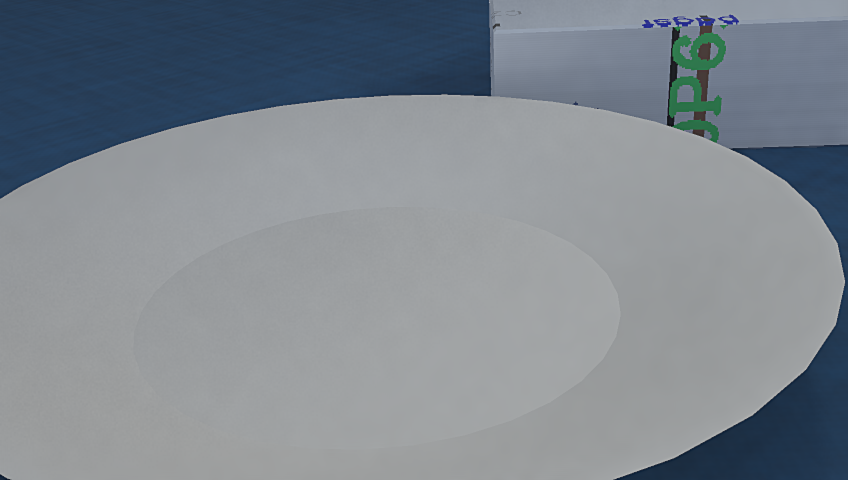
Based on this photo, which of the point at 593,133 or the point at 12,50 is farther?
the point at 12,50

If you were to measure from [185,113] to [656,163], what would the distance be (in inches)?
6.44

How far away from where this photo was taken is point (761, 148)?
265 millimetres

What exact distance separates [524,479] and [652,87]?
0.162 metres

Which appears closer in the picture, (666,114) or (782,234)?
(782,234)

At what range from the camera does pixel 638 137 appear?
22.6 centimetres

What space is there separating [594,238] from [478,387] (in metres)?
0.057

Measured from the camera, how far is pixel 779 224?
18.1cm

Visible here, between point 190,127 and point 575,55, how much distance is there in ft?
0.322

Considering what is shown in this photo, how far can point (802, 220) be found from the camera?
17.9cm

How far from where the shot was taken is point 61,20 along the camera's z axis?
0.453 m

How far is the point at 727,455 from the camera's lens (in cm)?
15.1

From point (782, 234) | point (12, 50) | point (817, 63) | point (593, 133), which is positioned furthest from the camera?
point (12, 50)

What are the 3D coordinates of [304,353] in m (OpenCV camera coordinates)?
(-0.021, 0.020, 0.176)

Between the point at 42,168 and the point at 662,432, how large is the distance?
0.687 feet

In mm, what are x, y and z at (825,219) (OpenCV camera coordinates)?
(90, -5, 224)

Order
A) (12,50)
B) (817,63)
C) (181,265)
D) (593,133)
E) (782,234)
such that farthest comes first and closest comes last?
1. (12,50)
2. (817,63)
3. (593,133)
4. (181,265)
5. (782,234)

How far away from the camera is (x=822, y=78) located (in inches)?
10.08

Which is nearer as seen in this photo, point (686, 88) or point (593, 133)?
point (593, 133)

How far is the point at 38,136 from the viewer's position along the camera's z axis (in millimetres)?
305

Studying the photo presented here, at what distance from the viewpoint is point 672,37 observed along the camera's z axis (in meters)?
0.253

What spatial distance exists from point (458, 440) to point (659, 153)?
0.319 feet

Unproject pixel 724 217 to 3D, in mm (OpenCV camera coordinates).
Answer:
(58, -4, 192)
